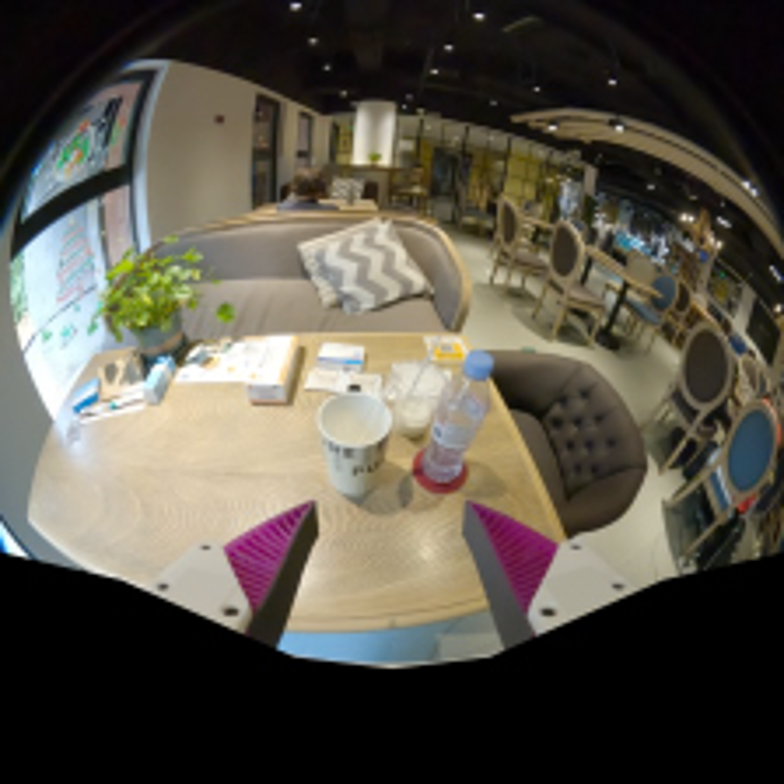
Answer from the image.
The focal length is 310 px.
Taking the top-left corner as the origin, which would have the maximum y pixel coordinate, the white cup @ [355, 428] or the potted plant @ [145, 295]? the white cup
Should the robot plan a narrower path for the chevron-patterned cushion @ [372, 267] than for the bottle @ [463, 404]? no
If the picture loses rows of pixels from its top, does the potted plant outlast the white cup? no
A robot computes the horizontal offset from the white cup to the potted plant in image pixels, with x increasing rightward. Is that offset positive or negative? negative
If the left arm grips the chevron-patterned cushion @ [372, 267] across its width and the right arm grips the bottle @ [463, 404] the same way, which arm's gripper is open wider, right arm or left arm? left arm
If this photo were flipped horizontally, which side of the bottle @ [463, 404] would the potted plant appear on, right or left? right
